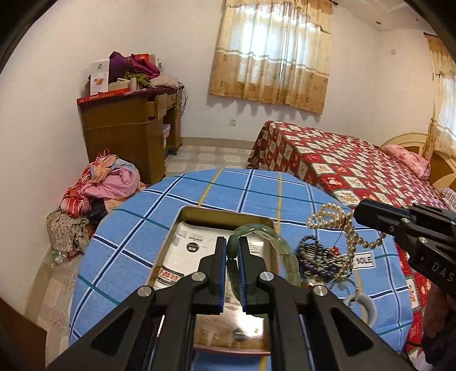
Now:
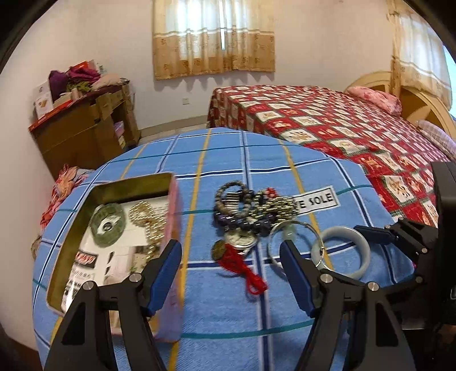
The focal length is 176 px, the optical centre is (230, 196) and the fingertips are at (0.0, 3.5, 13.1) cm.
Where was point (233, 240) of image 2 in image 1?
[312, 282]
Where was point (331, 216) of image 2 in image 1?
[368, 275]
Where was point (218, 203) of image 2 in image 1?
[303, 252]
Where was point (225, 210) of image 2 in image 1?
[309, 259]
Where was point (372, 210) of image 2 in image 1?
[395, 273]
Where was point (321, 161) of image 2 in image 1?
[368, 229]
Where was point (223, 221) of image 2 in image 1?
[307, 267]
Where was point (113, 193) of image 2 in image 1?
[199, 216]
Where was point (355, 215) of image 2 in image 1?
[384, 276]
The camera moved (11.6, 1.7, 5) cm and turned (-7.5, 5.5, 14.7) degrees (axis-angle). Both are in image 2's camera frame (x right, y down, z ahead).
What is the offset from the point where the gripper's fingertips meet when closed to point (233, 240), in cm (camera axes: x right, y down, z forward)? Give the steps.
Same point in image 1: (312, 282)
Lens distortion: too large to triangulate
Estimated depth ≈ 18.4 cm
Right of the camera = (x − centre x) × depth ÷ focal length = (233 − 230) × 18.4 ÷ 176 = 0.3 cm
Down from the camera = (y − centre y) × depth ÷ focal length = (240 − 196) × 18.4 ÷ 176 = 4.6 cm
Offset = (right, down, depth) − fingertips = (0.3, 4.6, 18.4) − (0.0, 3.5, 13.1) = (0.3, 1.1, 5.3) cm
If I closed now, would that point be between the fingertips? no
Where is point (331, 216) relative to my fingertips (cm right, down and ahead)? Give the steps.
Same point in image 1: (368, 275)
Lens distortion: too large to triangulate
Estimated depth ≈ 20.3 cm
Right of the camera ≈ 13.3 cm
Down from the camera ≈ 2.6 cm
Offset = (right, down, depth) − fingertips = (13.3, 2.6, 20.3) − (0.0, 3.5, 13.1) = (13.3, -0.9, 7.2) cm
If I closed now, would that point be between the fingertips? no
